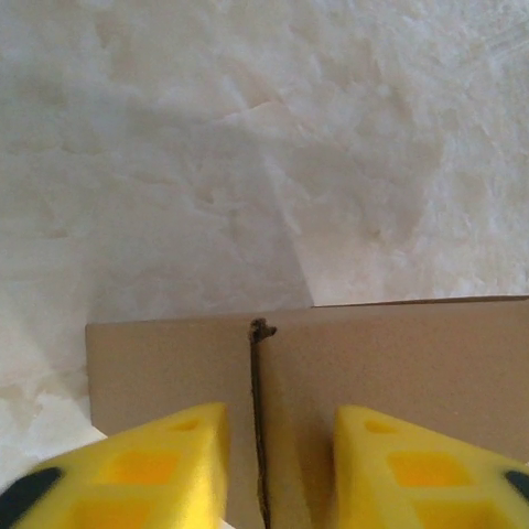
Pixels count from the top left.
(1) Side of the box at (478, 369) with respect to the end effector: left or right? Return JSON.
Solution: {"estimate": "right"}
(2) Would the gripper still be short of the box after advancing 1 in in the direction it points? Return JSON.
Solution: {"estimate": true}
